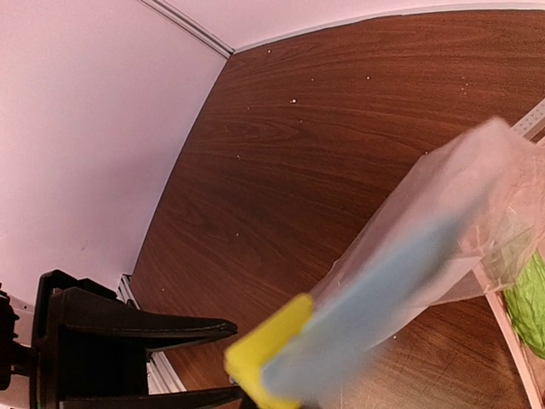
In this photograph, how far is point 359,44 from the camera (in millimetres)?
402

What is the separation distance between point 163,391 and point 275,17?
0.811 metres

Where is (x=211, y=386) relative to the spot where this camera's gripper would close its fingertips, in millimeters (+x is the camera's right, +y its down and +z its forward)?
(-102, 229, 284)

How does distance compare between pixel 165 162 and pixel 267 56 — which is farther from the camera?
pixel 165 162

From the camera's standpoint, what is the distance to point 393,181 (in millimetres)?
298

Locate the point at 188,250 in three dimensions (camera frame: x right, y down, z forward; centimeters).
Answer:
(-16.9, 9.3, 53.5)

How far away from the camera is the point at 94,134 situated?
24.16 inches

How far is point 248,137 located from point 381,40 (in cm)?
28.8

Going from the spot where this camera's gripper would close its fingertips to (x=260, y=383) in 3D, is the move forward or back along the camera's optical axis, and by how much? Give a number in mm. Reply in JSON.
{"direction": "back", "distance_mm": 25}

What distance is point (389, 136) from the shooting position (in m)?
0.317

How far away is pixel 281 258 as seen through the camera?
0.372m

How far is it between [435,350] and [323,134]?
0.997ft

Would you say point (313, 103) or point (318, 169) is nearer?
point (318, 169)

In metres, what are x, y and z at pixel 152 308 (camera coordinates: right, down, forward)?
(-0.276, 0.233, 0.572)

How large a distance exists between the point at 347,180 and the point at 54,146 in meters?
0.669

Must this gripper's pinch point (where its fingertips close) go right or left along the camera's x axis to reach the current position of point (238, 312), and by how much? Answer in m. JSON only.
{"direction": "left", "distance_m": 0.057}

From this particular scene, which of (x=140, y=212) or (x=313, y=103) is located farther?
(x=140, y=212)

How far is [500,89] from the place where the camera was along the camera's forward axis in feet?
0.759

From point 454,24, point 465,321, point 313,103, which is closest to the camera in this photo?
point 465,321

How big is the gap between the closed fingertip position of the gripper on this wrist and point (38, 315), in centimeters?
12.0

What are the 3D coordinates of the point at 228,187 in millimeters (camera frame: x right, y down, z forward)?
(-85, -28, 509)

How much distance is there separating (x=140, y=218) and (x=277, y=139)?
0.492 meters

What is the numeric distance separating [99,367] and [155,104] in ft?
2.381

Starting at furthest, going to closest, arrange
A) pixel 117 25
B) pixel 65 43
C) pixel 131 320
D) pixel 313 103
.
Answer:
pixel 117 25, pixel 65 43, pixel 313 103, pixel 131 320

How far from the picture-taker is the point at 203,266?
48.6cm

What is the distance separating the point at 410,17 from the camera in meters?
0.346

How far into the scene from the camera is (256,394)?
0.203 feet
